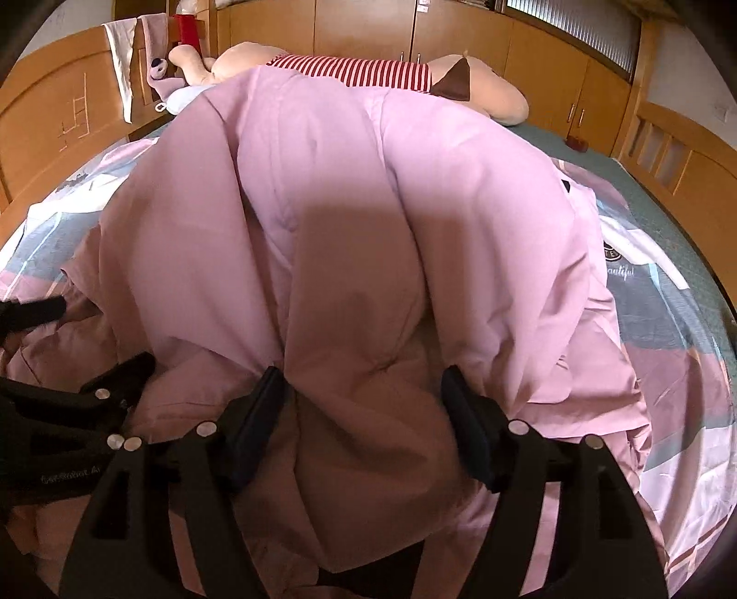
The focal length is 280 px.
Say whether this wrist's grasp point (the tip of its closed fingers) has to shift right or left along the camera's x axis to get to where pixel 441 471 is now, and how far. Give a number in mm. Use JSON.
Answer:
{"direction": "right", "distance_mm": 24}

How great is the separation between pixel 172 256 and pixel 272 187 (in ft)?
0.20

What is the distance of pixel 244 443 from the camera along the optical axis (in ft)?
0.22

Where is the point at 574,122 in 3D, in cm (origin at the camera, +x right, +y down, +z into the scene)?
(91.8, -78.7, 79.9)

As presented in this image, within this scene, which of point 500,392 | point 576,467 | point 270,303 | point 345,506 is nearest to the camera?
point 576,467

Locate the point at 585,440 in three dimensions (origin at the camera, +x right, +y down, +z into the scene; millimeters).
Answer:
(70, 45, 61)

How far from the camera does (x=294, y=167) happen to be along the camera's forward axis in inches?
4.52

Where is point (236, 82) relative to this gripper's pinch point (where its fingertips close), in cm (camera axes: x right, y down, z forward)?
(-8.8, -18.1, 0.1)

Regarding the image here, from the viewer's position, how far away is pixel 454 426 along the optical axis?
3.56 inches

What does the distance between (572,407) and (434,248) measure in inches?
4.56

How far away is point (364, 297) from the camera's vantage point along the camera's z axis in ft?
0.36

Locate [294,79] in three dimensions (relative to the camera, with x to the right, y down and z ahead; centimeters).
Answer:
(-4.4, -13.2, 12.6)

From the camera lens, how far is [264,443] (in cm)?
7.9

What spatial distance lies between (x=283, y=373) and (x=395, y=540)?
77mm

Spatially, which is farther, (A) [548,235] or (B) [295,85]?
(B) [295,85]

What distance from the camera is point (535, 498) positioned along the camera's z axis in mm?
43

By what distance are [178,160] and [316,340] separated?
12.8cm

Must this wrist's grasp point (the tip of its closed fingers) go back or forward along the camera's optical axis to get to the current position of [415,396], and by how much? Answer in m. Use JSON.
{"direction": "back", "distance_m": 0.028}

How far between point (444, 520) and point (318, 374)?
0.07 metres

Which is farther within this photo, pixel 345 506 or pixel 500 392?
pixel 500 392

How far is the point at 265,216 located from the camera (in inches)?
4.84

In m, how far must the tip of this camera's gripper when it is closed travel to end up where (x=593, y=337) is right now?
0.14

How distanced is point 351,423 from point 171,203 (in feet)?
0.44

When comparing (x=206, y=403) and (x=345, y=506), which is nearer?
(x=345, y=506)

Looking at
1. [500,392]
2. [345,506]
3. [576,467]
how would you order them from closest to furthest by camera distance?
[576,467]
[345,506]
[500,392]

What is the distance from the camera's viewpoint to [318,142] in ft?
0.38

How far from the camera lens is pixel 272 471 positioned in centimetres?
7.9
